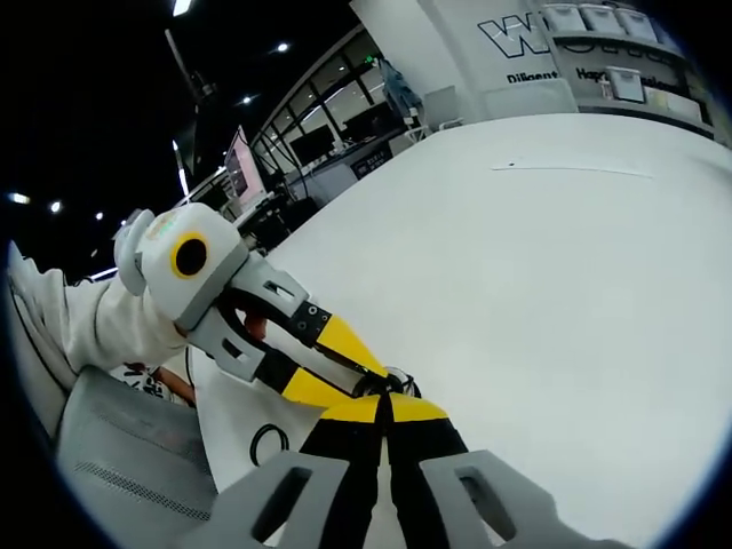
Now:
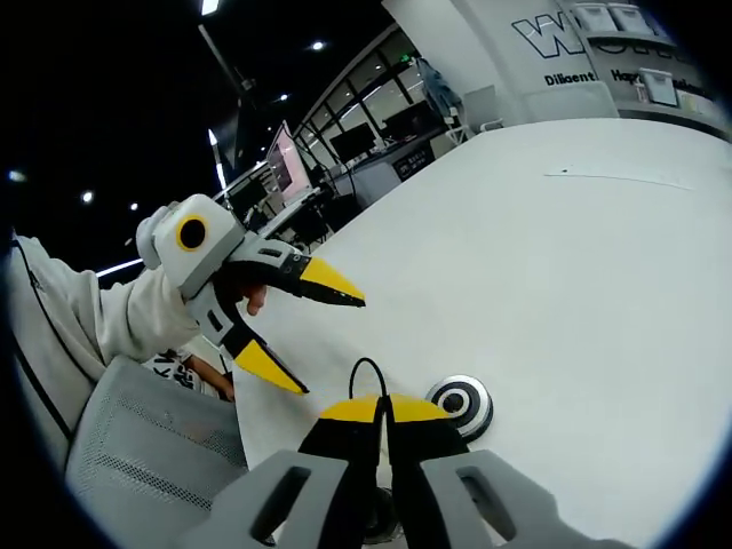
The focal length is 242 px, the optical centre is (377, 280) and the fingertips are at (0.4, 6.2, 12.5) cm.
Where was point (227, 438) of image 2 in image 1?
[194, 444]
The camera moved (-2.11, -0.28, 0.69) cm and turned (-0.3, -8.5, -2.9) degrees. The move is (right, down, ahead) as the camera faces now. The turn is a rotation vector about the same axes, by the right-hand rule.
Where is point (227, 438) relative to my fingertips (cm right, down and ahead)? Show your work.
Match in image 1: (194, 444)
Lens distortion: too large to triangulate
Depth by eye: about 19.9 cm
Right of the camera: about -17.7 cm
Down from the camera: about 18.6 cm
Offset = (right, down, depth) - fingertips = (-17.7, 18.6, 19.9) - (0.4, 6.2, 12.5) = (-18.1, 12.4, 7.4) cm
If I closed now, would that point be between the fingertips? no
